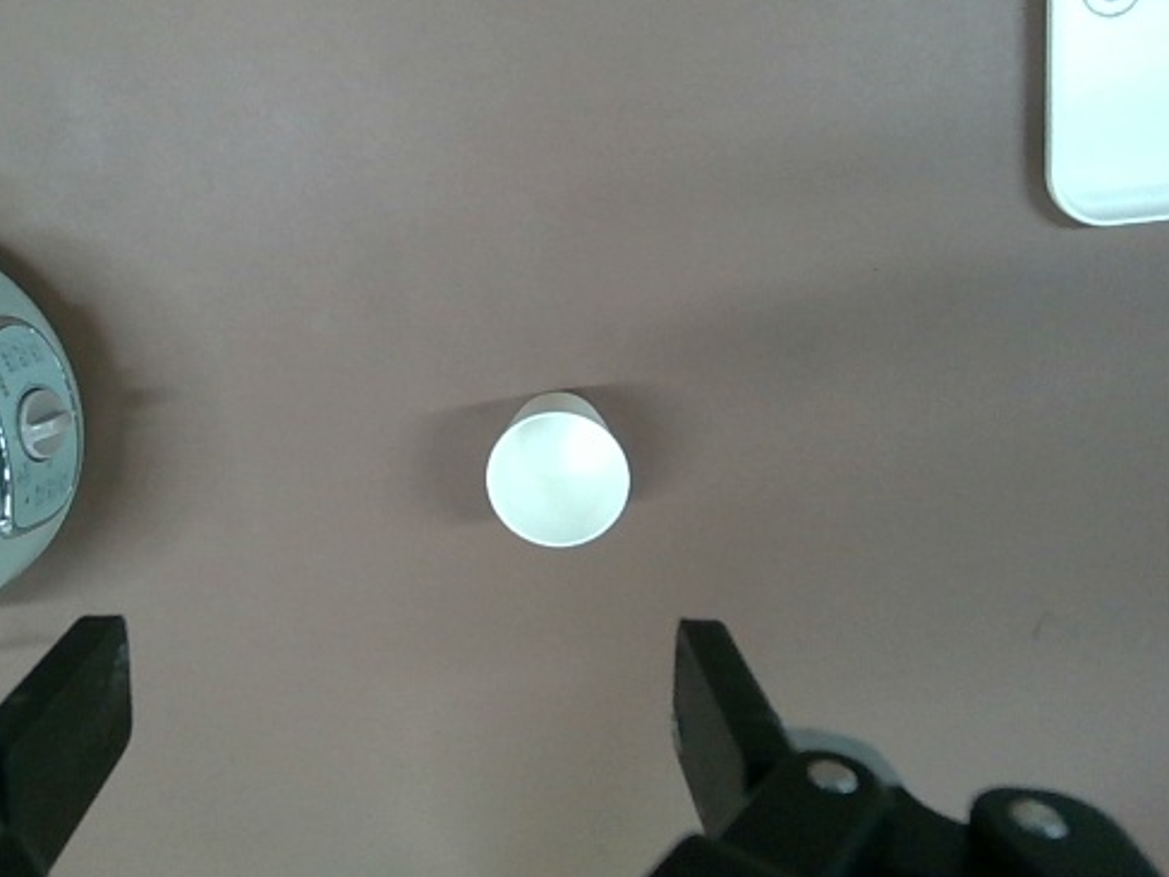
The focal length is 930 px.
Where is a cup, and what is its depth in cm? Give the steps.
Position in the image: (556, 475)
Edge pixels: (507, 526), (607, 426)
Apparent span = sqrt((607 - 507)^2 + (526 - 426)^2) = 141 px
Physical span: about 7.6 cm
Distance = focal length * physical span / apparent span = 930 * 7.6 / 141 = 50.1 cm
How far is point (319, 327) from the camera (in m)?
0.583
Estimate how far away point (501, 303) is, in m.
0.573
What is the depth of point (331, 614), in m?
0.618
